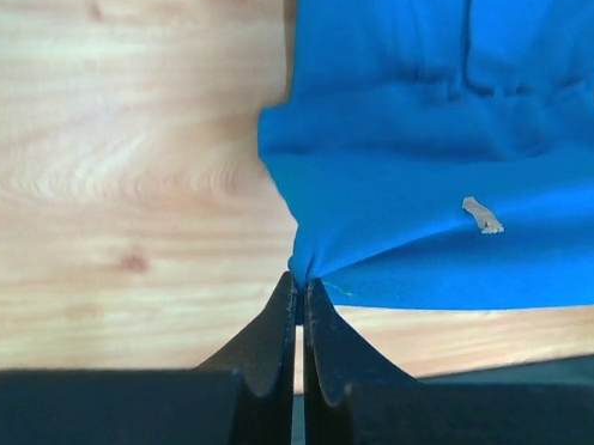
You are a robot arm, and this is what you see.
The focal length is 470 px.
Question: How far does the spot at column 508, row 147 lie from the point of view of this shot (centimeters)? Round it. Use a full sentence.
Answer: The distance between the lens and the spot at column 508, row 147 is 28 cm.

Question: What depth would a depth sensor at the camera report for the spot at column 214, row 306 (centimeters)? Round it. Use a full sentence.
Answer: The distance from the camera to the spot at column 214, row 306 is 31 cm.

Question: How far is the spot at column 508, row 147 away from the spot at column 561, row 217 (centimeters)? Round it. Use a full sentence.
Answer: The estimated distance from the spot at column 561, row 217 to the spot at column 508, row 147 is 13 cm.

Question: In the actual world, the spot at column 156, row 55 is how far from the spot at column 325, row 269 (centimeters)? Round it. Use a full sentence.
Answer: A straight line from the spot at column 156, row 55 to the spot at column 325, row 269 would be 17 cm long.

Question: Let me know the depth of the spot at column 561, row 217. [centimeters] Round it. Use a full sentence.
Answer: In camera coordinates, the spot at column 561, row 217 has a depth of 16 cm.

